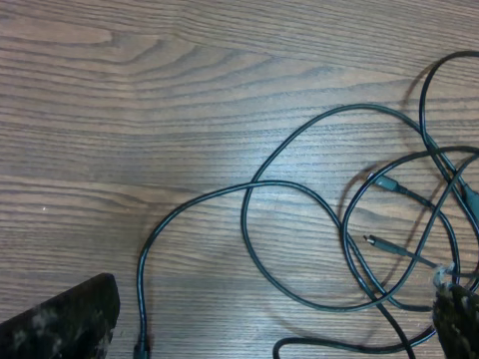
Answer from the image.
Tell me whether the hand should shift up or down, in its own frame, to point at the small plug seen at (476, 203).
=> down
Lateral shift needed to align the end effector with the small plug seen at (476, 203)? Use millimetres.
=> right: 184 mm
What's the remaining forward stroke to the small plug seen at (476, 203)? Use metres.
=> 0.193 m
